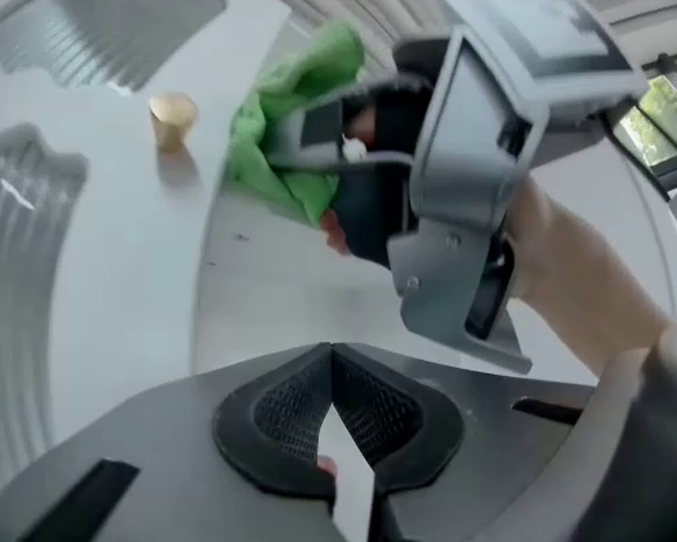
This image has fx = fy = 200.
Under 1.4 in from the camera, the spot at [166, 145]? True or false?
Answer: False
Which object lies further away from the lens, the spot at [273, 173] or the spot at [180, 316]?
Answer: The spot at [273, 173]
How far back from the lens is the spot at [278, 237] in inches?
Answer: 6.9 in
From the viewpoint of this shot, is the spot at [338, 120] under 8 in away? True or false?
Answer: True
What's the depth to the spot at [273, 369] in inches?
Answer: 2.6 in
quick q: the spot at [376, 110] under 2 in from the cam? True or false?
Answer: False
